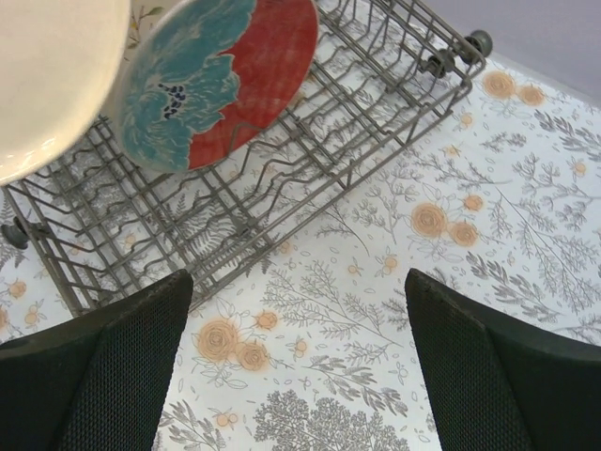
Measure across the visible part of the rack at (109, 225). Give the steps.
Actual size ~ 45.3 cm
Opposite edges: (46, 268), (477, 36)
Apparent size = sqrt((477 - 46)**2 + (268 - 36)**2) = 489 px
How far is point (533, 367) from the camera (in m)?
0.066
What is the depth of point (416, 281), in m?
0.133
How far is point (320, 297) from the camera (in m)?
0.395
